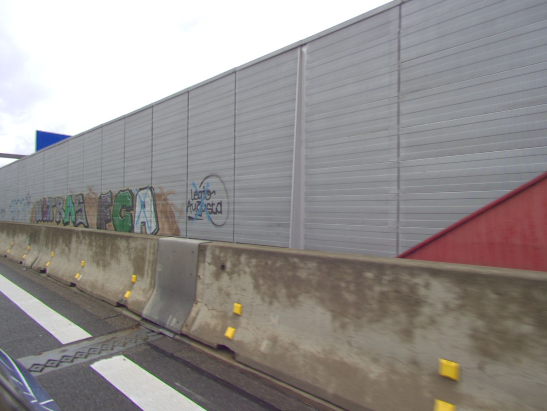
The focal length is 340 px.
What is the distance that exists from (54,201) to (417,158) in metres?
18.3

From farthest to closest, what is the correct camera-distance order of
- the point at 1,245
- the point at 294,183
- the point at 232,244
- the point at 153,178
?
the point at 1,245
the point at 153,178
the point at 232,244
the point at 294,183

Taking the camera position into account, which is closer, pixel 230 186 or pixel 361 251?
pixel 361 251

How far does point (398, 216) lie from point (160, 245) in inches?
294

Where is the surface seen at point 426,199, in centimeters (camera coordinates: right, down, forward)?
(225, -9, 491)

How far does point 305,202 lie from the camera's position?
6528 millimetres

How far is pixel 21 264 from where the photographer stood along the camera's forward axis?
29.5 feet

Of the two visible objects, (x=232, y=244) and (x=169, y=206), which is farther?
(x=169, y=206)

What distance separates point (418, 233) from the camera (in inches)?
195

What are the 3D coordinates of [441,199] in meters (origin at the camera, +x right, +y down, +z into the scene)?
(2.40, -0.09, 4.79)

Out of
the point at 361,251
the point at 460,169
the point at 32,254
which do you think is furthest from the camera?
the point at 32,254

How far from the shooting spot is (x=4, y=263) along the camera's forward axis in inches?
389

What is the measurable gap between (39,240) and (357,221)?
25.1 ft

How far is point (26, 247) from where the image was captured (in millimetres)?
9282

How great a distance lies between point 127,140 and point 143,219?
298cm

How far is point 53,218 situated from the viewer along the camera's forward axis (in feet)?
57.8

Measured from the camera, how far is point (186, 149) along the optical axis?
9397mm

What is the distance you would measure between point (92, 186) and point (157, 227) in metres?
5.51

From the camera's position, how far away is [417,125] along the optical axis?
4.97 m

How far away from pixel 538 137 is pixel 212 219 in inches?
260

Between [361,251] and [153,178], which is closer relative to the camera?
[361,251]

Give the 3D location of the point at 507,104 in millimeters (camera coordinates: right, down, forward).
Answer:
(3016, -1265, 4268)

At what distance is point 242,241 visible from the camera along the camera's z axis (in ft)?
25.2
